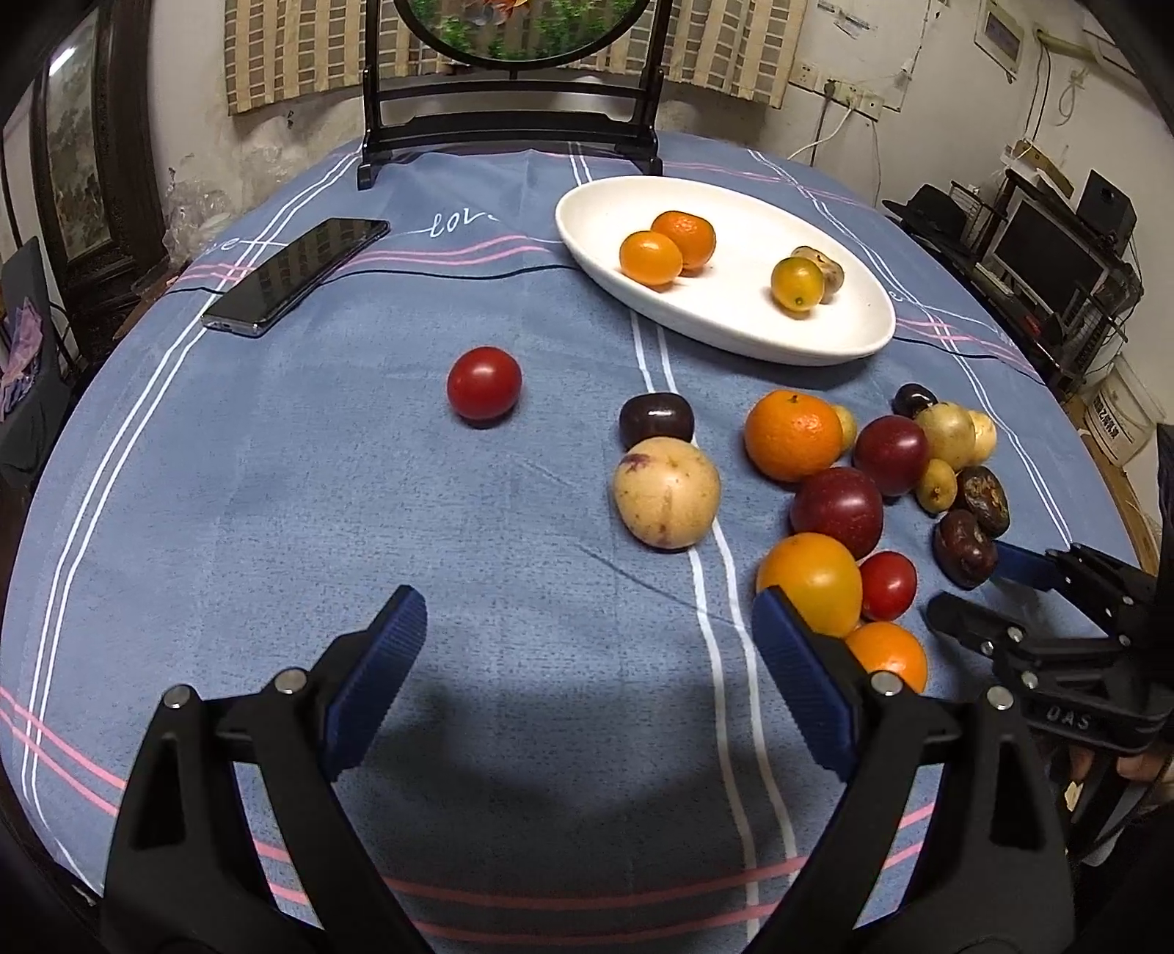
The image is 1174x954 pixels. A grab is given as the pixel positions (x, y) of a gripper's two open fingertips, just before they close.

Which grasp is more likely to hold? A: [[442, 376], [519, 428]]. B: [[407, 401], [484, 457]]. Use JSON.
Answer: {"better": "A", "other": "misses"}

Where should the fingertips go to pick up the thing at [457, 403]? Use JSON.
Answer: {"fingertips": [[426, 401], [546, 390]]}

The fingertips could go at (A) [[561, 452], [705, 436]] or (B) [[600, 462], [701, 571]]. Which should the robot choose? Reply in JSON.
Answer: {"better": "B", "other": "slips"}

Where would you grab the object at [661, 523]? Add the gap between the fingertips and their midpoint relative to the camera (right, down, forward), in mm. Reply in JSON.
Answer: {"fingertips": [[587, 471], [734, 539]], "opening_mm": 62, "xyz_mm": [28, 15, 169]}

